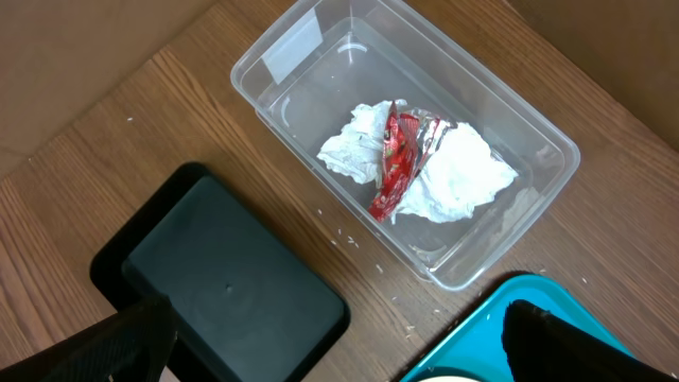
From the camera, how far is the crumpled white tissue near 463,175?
about 0.400 meters
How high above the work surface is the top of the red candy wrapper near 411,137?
about 0.081 meters
